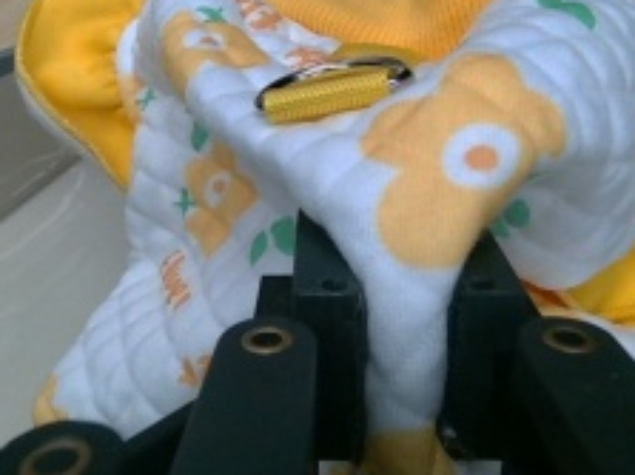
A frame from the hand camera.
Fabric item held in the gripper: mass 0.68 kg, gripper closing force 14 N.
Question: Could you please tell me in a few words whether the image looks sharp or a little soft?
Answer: A little soft and blurry

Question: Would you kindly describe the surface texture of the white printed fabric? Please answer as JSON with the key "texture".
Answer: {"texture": "quilted, with puffy stitched sections"}

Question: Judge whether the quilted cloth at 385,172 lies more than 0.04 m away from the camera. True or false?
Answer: True

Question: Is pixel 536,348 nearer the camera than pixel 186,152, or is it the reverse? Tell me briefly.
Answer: Of pixel 536,348 and pixel 186,152, the one in front from the camera's view is pixel 536,348.

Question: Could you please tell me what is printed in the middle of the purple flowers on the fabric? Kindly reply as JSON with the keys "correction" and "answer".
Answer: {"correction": "The flowers are orange-yellow, not purple", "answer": "A white circle with an orange dot in it"}

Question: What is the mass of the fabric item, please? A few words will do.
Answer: 0.68 kg

